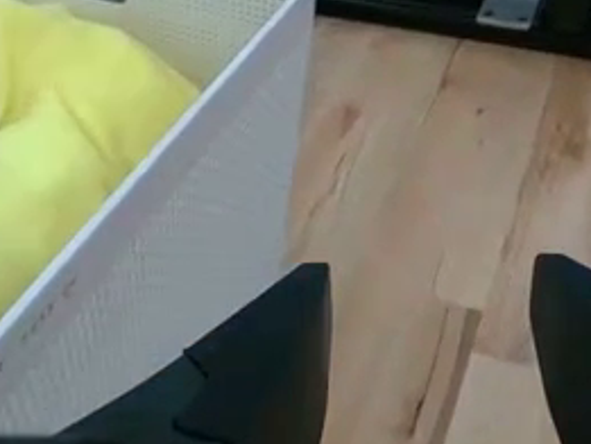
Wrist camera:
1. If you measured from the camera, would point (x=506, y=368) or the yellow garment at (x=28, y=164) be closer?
The yellow garment at (x=28, y=164)
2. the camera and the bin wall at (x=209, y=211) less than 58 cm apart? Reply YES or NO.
YES
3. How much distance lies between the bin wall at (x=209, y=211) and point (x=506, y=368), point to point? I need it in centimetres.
21.6 cm
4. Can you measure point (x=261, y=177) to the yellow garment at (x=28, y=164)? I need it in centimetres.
9.9 cm
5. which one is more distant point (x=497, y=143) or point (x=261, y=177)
Point (x=497, y=143)
